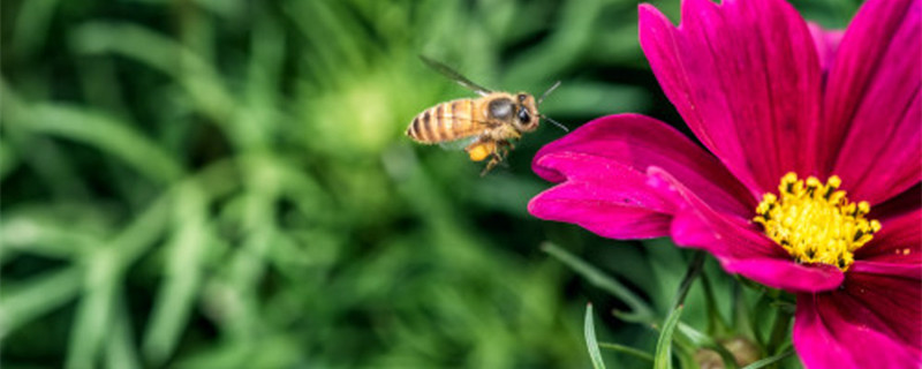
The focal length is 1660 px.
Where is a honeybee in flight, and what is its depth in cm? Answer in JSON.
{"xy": [478, 119], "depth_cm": 16.9}
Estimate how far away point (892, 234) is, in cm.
13.8
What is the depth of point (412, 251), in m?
0.22
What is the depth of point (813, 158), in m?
0.14
